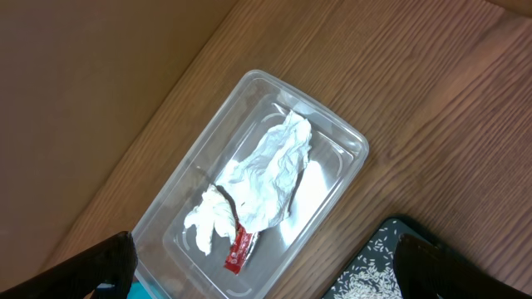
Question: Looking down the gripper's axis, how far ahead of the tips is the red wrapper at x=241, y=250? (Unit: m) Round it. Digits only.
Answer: 0.22

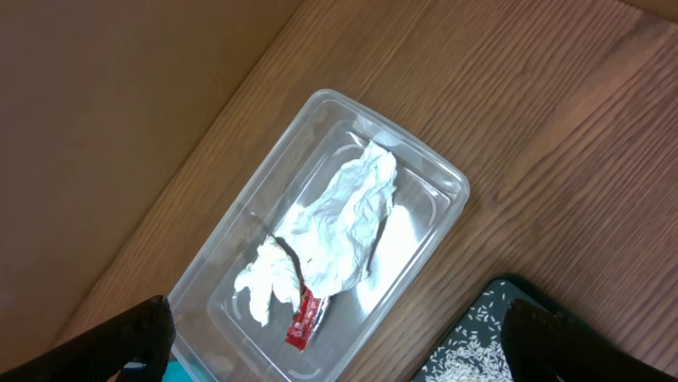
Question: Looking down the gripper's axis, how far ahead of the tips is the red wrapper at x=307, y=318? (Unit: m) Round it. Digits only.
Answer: 0.22

